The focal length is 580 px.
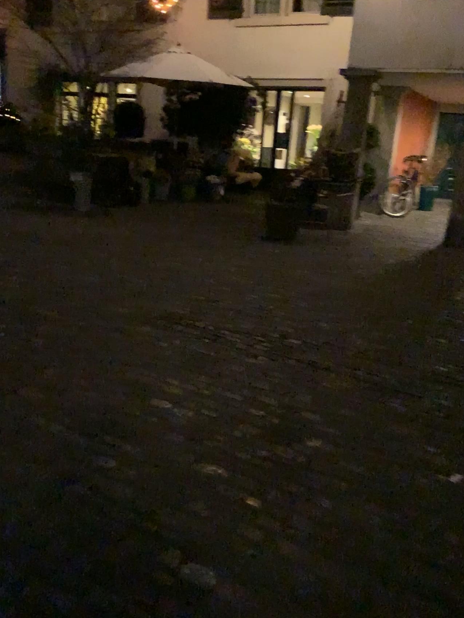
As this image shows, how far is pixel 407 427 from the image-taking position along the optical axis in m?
2.88

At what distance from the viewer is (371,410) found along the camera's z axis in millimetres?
3011

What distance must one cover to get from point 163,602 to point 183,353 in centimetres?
186

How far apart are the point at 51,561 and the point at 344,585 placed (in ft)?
2.90

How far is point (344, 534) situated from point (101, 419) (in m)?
1.17

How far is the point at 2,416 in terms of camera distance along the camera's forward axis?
8.19 ft

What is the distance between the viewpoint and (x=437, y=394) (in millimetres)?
3297

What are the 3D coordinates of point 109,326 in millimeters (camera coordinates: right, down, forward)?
(-788, 113, 3717)

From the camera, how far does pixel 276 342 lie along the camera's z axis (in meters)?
3.78

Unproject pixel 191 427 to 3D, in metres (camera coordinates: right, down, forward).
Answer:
(-0.18, 0.54, 2.64)

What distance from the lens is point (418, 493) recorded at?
2.31m

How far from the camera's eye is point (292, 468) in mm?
2394

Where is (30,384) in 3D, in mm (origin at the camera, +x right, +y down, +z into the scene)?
(-989, 367, 2831)

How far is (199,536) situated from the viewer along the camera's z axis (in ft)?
6.35

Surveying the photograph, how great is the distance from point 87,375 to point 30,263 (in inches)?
87.7

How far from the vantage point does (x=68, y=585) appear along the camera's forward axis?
1665 millimetres

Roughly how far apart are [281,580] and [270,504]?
0.38m

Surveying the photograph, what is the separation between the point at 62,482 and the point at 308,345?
6.78 feet
